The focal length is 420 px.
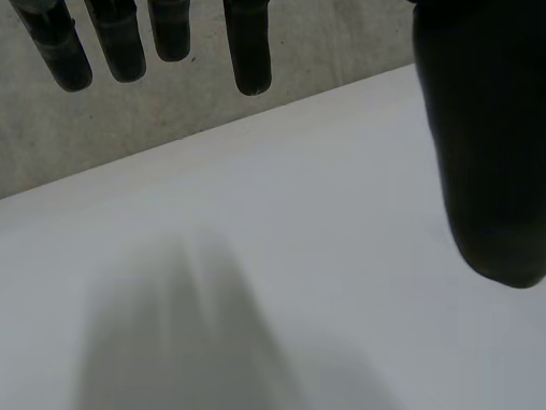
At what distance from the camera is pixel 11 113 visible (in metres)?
0.522

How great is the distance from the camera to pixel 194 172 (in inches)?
18.21

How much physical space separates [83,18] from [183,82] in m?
0.146

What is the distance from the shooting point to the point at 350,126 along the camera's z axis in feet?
1.606

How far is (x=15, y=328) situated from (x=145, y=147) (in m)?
0.360

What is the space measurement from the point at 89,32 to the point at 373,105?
0.372 m

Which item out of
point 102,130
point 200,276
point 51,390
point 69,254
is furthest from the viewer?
point 102,130

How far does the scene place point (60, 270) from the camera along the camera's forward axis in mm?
330

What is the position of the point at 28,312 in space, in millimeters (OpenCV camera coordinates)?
(-171, 75, 287)

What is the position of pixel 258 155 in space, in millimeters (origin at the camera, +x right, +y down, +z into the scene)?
(-17, -55, 470)

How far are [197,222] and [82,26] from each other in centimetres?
33.7

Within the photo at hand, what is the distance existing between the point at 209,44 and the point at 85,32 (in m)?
0.160

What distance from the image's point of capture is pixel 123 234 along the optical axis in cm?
36.4

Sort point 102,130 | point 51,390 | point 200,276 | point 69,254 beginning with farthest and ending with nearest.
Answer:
point 102,130 > point 69,254 > point 200,276 > point 51,390

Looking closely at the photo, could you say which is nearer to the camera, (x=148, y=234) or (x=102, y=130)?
(x=148, y=234)

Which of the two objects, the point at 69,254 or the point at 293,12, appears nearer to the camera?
the point at 69,254

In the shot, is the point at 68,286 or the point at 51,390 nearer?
the point at 51,390

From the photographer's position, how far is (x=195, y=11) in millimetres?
551

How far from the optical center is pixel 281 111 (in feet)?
2.011

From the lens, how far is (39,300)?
29.8 cm

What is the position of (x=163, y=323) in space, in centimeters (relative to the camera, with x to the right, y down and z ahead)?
(-6.5, 7.0, 24.8)

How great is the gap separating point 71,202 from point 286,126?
27.6cm

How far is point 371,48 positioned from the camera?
2.139 ft
